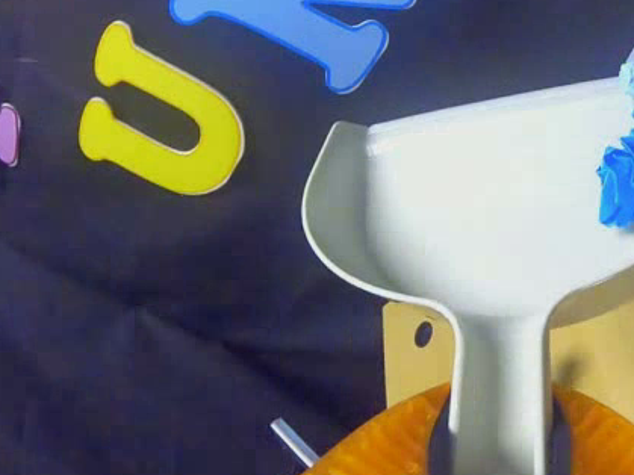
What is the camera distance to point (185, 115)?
0.647 meters

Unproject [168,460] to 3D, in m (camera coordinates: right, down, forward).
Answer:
(-0.336, 0.486, 0.835)

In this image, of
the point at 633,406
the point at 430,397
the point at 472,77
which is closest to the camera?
the point at 430,397

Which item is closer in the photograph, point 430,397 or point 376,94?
point 430,397

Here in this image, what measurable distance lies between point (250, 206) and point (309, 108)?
0.203 m

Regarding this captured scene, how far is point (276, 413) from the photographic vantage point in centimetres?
92.5

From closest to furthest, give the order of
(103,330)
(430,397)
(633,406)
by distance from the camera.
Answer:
(430,397) < (633,406) < (103,330)

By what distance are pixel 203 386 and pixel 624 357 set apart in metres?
0.742

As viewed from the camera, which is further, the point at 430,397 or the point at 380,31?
the point at 380,31

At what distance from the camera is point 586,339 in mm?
498

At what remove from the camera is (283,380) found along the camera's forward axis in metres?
0.938

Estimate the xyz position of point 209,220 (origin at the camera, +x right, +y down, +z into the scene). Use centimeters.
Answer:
(-17.4, -2.7, 76.5)

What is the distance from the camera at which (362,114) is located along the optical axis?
0.626m

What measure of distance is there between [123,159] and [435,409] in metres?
0.688

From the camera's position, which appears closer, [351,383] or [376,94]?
[376,94]

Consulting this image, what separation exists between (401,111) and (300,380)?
62.0 centimetres

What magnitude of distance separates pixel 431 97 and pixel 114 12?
1.524 feet

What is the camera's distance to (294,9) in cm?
53.2

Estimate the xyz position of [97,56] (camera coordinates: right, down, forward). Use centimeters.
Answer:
(-33.4, -25.8, 59.2)

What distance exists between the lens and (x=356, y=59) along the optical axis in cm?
57.1

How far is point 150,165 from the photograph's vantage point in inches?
27.73

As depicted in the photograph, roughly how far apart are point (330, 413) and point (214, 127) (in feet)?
2.154

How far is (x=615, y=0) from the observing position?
1.530ft
